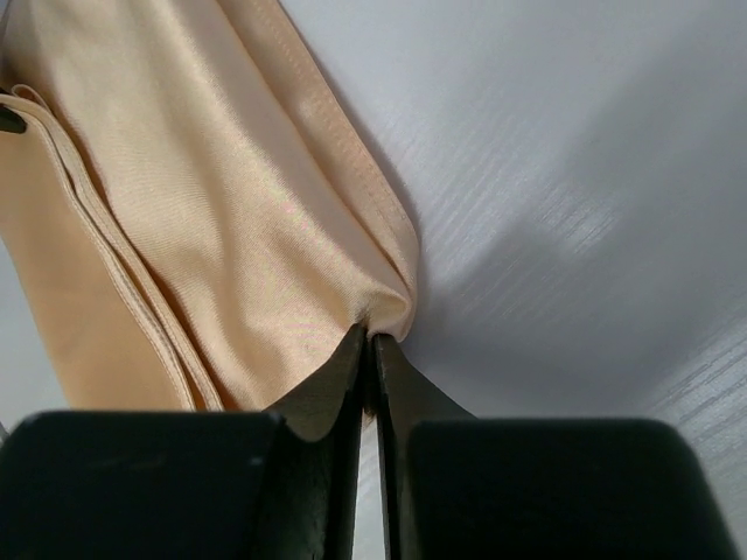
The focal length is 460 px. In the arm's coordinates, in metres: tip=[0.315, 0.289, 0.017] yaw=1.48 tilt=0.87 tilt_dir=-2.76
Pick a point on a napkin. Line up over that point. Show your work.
Napkin: pixel (385, 306)
Where the gripper would land: (372, 332)
Gap right in the image ≈ 0.011 m
Gap up in the image ≈ 0.012 m
Image right, in the arm's axes = (cos(yaw), sin(yaw)) = (cos(1.48), sin(1.48)) = (0.091, 0.996)
Image up, in the arm's axes = (-sin(yaw), cos(yaw)) = (-0.996, 0.091)
Move = gap right × image right + gap up × image up = 0.011 × (0.091, 0.996) + 0.012 × (-0.996, 0.091) = (-0.011, 0.012) m
New position = tip + move = (0.315, 0.289) + (-0.011, 0.012) = (0.304, 0.301) m
Length of the move = √((-0.011)² + 0.012²) = 0.016 m
Lined up already (within 0.02 m)? 0.016 < 0.02, so yes
